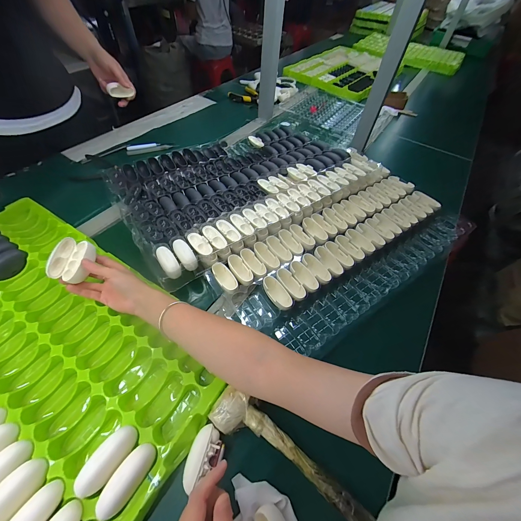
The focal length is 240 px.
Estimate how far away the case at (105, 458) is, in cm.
27.5
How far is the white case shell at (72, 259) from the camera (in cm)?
39.0
